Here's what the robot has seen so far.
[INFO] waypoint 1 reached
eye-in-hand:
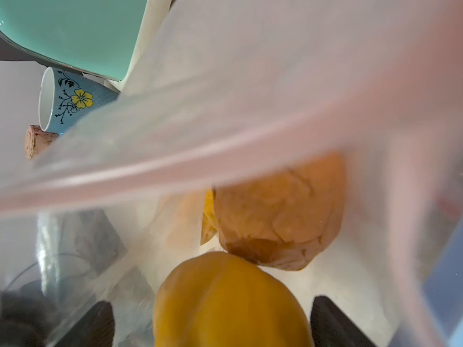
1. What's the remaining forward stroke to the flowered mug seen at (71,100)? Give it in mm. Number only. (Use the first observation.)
280
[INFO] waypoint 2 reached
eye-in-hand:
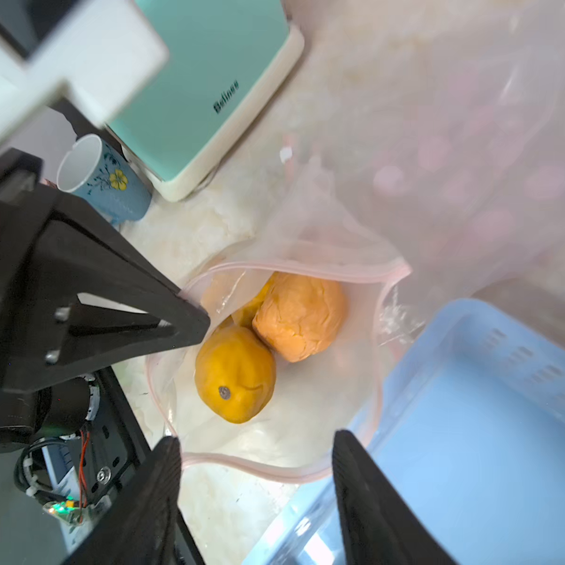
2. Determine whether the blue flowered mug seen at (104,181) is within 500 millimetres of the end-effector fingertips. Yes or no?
Yes.
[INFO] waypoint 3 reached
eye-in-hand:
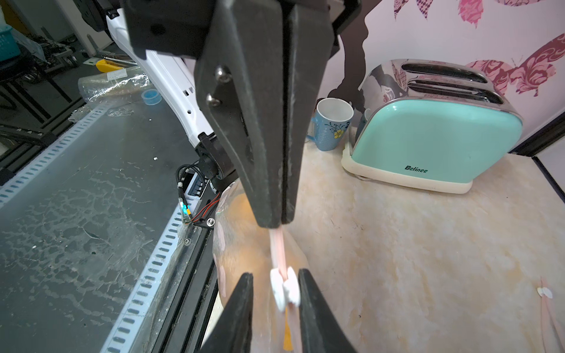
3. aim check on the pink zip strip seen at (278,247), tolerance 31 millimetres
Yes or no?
Yes.
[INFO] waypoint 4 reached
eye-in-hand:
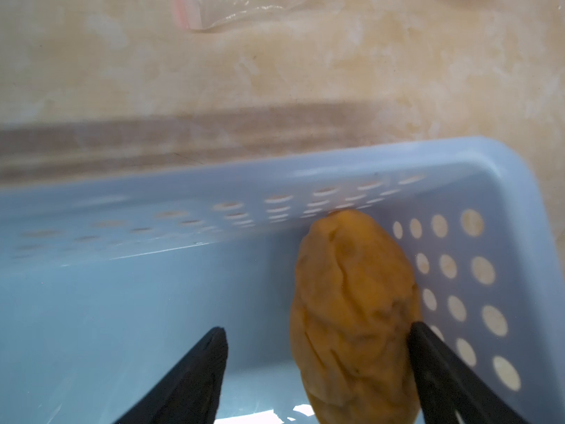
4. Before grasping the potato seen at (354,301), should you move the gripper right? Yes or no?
Yes.
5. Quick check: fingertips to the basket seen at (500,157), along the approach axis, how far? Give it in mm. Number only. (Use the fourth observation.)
5
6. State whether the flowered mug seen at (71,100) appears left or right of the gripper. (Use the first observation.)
left
